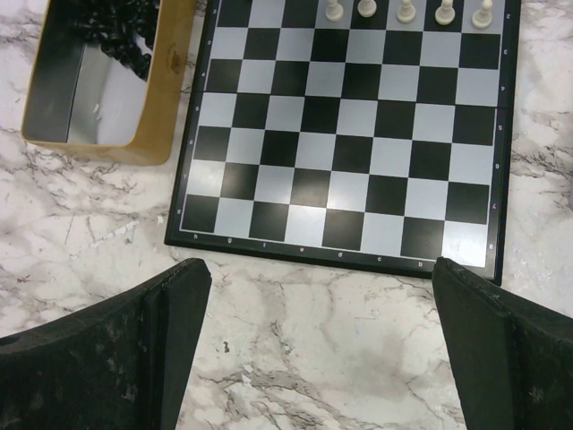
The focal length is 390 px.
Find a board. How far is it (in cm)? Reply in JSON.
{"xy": [345, 163], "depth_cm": 32.4}
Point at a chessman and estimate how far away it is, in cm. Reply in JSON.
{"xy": [482, 20], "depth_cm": 31.8}
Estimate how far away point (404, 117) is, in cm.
32.2
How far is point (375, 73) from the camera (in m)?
0.331
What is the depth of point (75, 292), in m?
0.366
